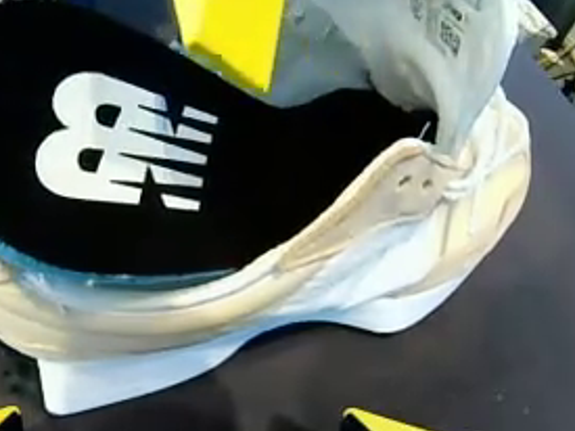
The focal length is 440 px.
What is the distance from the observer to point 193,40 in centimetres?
6.6

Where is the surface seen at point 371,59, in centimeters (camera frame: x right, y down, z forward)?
(3.2, -5.6, 15.2)

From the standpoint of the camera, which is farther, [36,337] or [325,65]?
[325,65]

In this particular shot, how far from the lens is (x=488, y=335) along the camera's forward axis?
0.22 m

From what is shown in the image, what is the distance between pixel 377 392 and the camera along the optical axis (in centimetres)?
18.9

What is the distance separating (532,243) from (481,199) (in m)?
0.12

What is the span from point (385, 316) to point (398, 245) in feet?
0.16

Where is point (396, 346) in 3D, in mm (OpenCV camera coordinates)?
(54, 61, 203)

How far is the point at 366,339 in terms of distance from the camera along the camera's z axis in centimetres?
20.1

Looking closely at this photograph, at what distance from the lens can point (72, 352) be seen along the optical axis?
10.9 cm

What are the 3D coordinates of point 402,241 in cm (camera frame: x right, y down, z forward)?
(4.1, 0.9, 15.4)

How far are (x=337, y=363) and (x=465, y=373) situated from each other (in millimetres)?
73

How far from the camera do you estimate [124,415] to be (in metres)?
0.15

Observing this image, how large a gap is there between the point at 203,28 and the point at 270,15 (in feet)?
0.05

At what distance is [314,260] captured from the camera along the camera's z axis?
4.44 inches

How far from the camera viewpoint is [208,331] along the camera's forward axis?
0.11 metres

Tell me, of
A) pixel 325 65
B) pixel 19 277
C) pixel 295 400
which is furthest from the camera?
pixel 295 400

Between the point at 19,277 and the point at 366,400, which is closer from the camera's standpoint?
the point at 19,277

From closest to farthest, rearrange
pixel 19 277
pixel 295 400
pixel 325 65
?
pixel 19 277 < pixel 325 65 < pixel 295 400

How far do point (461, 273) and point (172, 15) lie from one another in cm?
25.9

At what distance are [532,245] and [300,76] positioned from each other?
20.4 centimetres

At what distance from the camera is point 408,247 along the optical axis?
0.16 m
